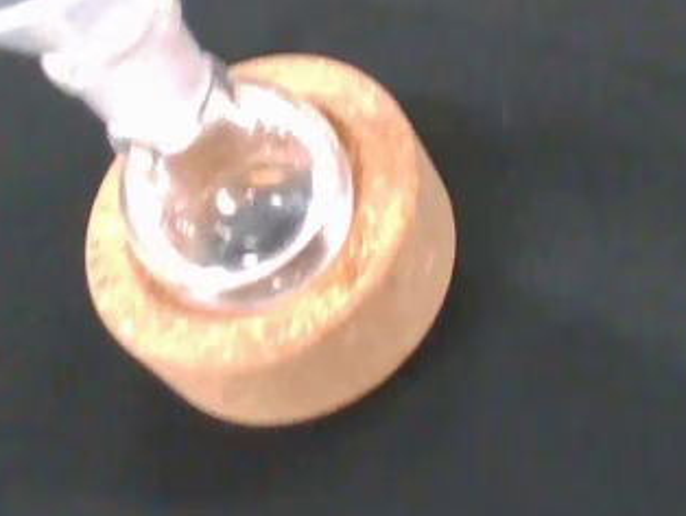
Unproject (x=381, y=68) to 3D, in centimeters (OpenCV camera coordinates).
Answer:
(1.0, -4.9, 34.2)

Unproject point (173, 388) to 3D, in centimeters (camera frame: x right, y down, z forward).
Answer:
(-3.9, 3.0, 31.6)

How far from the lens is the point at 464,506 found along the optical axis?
27.6 centimetres

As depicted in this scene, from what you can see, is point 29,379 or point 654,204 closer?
point 654,204

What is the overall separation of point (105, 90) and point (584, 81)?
0.127 metres

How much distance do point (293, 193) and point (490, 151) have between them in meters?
0.065

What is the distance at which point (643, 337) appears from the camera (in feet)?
0.916

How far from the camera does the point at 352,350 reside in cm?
28.2

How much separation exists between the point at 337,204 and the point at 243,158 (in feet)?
0.072

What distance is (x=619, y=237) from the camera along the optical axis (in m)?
0.293

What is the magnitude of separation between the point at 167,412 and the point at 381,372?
0.054 m

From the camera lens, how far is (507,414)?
0.926ft

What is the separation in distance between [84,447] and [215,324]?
0.060 metres

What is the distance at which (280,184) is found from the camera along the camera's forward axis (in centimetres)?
27.1

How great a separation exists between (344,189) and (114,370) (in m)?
0.083

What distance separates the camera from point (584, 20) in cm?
32.6

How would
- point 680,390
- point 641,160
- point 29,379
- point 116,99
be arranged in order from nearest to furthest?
point 116,99
point 680,390
point 641,160
point 29,379

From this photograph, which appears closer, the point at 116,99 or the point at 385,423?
the point at 116,99

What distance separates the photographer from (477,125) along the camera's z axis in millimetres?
322

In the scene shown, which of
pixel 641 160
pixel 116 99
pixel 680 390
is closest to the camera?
pixel 116 99

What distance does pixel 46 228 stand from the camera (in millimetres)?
355

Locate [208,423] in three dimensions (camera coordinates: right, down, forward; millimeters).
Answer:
(-30, 38, 308)

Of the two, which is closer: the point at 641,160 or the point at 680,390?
the point at 680,390
